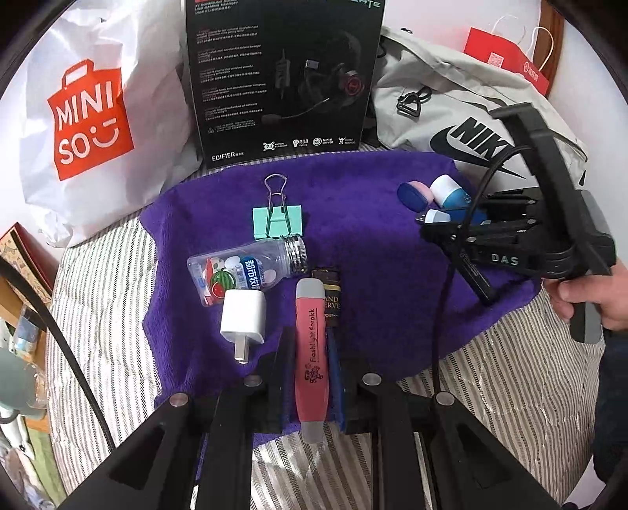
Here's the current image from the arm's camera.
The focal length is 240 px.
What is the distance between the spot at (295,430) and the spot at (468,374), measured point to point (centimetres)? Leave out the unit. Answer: 14.0
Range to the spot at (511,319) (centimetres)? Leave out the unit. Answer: 17.9
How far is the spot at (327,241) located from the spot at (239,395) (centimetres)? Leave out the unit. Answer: 15.8
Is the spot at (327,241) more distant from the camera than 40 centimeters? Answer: nope
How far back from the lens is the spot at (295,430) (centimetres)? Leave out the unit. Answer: 12.8
